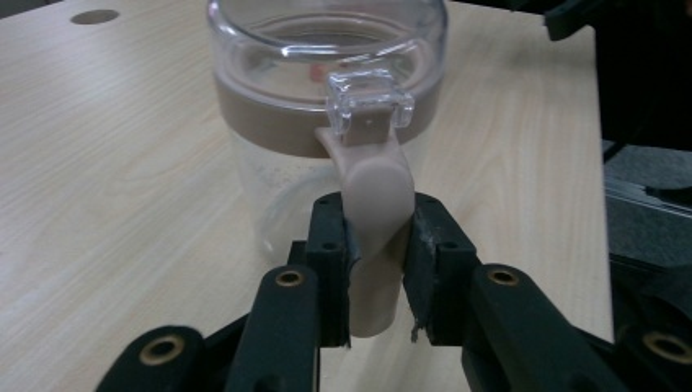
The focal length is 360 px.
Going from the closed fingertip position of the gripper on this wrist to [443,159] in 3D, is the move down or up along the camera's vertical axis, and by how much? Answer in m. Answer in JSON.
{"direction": "up", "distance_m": 0.031}

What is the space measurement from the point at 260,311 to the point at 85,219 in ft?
0.566

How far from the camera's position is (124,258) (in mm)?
168

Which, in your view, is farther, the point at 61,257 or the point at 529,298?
the point at 61,257

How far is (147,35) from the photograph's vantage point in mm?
348

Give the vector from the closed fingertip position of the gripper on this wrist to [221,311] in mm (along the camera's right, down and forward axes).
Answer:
(-63, 42, 38)

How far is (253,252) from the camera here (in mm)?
173

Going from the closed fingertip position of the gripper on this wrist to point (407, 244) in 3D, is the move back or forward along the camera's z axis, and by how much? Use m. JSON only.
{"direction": "back", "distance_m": 0.022}

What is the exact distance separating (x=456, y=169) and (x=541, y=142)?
0.073 m

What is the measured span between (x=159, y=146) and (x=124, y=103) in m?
0.066

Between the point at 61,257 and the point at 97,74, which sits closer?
the point at 61,257

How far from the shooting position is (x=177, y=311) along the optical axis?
0.151m

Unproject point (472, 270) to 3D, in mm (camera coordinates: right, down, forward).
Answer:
(27, 16, 75)

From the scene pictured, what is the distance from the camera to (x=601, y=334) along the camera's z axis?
148 millimetres

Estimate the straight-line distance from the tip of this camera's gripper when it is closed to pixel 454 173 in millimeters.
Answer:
121

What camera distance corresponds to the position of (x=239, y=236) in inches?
7.09

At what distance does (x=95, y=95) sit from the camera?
26.7cm

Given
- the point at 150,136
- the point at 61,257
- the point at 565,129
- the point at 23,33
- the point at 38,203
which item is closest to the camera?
the point at 61,257

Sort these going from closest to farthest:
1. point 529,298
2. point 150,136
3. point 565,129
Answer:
point 529,298 → point 150,136 → point 565,129

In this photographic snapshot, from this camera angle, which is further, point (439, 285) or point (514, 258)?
point (514, 258)

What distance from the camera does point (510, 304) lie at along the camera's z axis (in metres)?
0.062

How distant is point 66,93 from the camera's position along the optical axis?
268mm

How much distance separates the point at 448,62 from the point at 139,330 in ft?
1.021

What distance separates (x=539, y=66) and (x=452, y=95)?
0.366ft

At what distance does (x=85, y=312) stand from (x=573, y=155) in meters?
0.286

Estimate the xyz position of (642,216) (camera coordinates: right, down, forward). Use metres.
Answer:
(0.892, 0.061, 1.059)

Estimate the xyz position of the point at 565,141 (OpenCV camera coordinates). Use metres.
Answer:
(0.153, -0.038, 0.246)
